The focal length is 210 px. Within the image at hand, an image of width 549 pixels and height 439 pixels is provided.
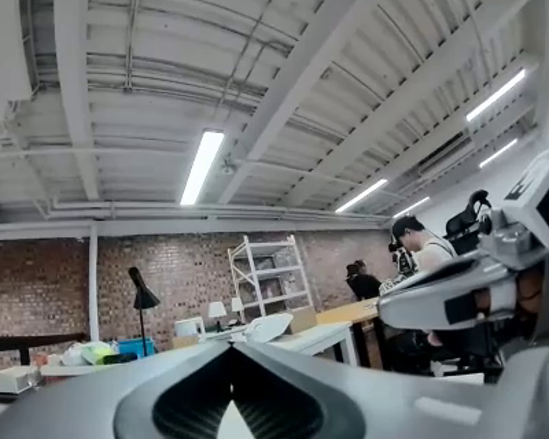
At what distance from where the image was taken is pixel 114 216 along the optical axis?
93.13 inches

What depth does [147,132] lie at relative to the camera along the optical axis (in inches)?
77.04

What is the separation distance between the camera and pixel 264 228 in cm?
410.1

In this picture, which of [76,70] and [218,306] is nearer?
[76,70]

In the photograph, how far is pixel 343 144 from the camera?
329.8 centimetres

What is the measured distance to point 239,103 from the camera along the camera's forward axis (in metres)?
2.131

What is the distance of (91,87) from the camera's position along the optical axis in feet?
4.088

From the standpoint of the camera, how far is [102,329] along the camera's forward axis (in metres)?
1.825

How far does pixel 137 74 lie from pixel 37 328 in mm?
3227

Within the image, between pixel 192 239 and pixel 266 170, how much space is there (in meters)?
1.650

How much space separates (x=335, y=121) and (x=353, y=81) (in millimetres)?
634

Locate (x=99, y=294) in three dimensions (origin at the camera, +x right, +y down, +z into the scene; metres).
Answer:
(-2.288, 0.984, 2.008)

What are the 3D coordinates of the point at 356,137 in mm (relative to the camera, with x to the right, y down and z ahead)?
(1271, -1242, 3136)

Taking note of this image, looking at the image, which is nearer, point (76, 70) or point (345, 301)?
point (76, 70)

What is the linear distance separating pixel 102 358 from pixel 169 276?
2390mm

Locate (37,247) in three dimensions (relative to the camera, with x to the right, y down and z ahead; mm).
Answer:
(-3265, 320, 1710)

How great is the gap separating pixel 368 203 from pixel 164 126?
4.926 meters

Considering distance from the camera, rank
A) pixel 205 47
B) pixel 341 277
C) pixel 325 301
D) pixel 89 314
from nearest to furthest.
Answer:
pixel 205 47
pixel 89 314
pixel 325 301
pixel 341 277

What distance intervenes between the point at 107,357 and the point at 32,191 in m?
2.717

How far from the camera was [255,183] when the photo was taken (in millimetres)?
3564

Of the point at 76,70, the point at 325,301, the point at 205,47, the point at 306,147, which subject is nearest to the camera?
the point at 76,70

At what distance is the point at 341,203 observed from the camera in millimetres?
5054
